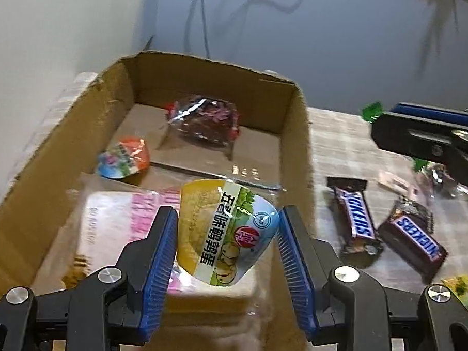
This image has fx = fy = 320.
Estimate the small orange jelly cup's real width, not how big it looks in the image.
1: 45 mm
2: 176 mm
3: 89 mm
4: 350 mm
1
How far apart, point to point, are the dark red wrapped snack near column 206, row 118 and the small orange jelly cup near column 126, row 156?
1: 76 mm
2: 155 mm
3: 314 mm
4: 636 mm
1
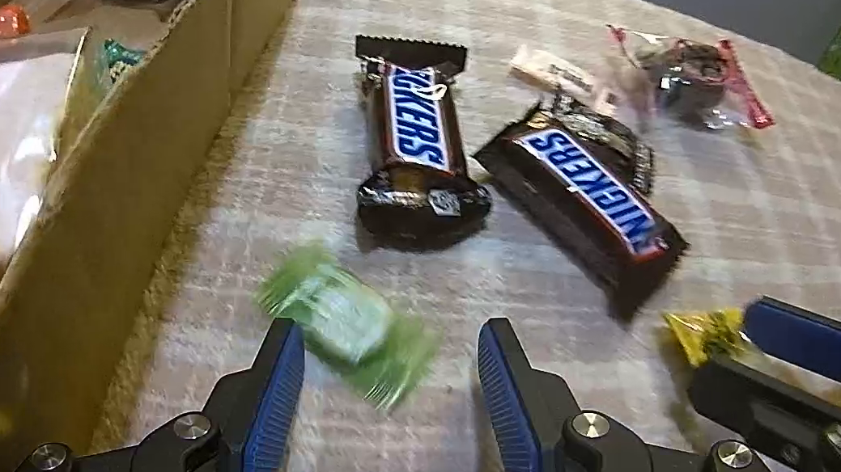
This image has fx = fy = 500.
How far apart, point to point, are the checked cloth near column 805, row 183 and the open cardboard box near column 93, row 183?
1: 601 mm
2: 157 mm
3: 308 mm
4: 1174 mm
3
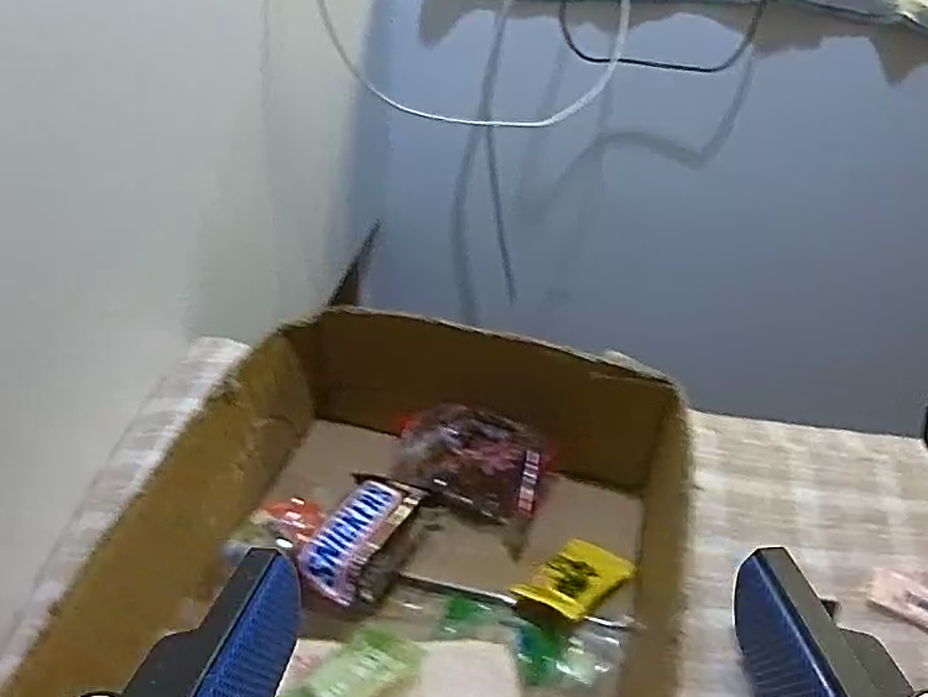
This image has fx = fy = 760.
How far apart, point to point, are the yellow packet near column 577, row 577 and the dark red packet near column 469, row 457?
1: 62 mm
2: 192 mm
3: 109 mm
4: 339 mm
1
